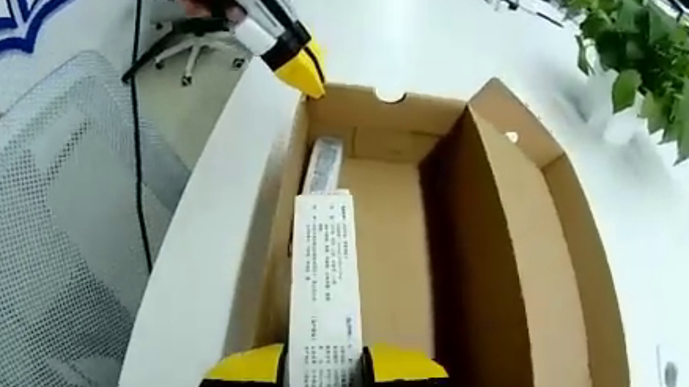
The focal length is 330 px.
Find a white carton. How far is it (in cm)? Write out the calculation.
Location: (327, 302)
Edge pixels: (290, 328), (361, 328)
Apparent size = 361 - 290 = 71 px
Actual size ≈ 2.6 cm
Depth = focal length · actual size / apparent size = 330 · 2.6 / 71 = 12.1 cm
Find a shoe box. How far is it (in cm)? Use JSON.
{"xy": [513, 239], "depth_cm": 19.5}
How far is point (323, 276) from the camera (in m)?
0.129
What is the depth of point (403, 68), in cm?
48.6
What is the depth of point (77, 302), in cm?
21.3
